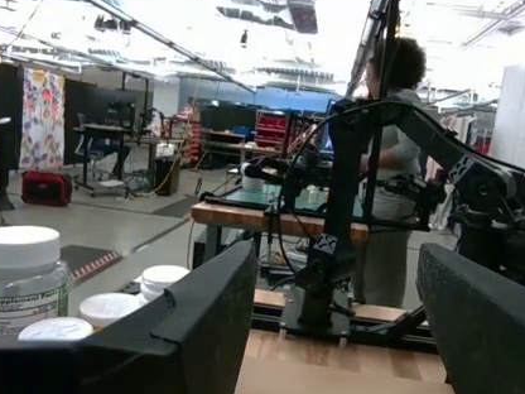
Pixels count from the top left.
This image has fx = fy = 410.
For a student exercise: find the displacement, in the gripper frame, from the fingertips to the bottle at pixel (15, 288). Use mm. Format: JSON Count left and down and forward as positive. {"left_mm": 207, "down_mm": 99, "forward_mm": 136}
